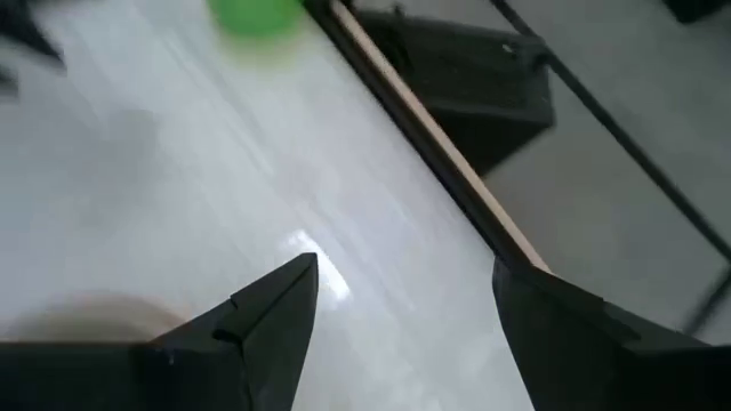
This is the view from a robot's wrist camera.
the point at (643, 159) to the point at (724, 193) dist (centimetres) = 39.3
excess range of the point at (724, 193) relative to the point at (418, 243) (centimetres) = 120.0
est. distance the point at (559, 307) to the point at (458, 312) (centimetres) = 34.6
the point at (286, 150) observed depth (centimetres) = 44.0
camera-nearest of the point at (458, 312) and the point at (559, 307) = point at (559, 307)
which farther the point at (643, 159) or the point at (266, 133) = point at (643, 159)
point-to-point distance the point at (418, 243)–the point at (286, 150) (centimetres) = 19.1
